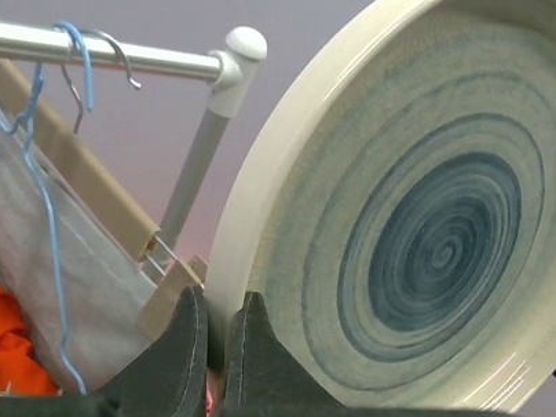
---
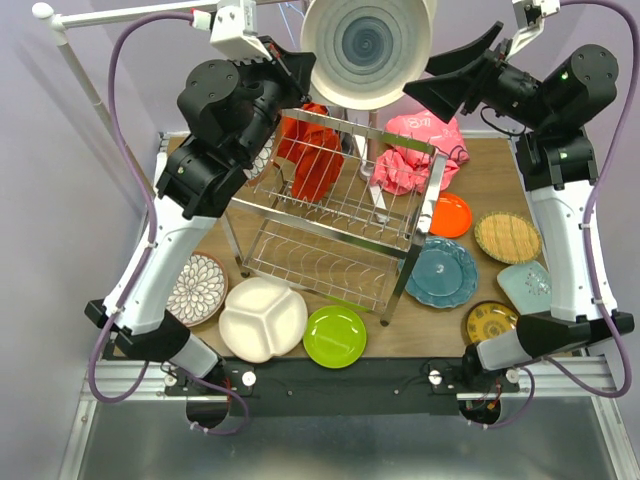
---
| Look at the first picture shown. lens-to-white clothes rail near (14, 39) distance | 27.2 cm |
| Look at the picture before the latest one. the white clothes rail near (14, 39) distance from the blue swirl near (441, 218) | 22.8 cm |
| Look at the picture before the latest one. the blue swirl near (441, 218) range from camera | 18.5 cm |
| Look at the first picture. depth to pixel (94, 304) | 35.7 cm |
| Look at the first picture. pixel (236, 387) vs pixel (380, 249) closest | Pixel (236, 387) |
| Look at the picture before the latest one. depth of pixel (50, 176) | 36.6 cm |
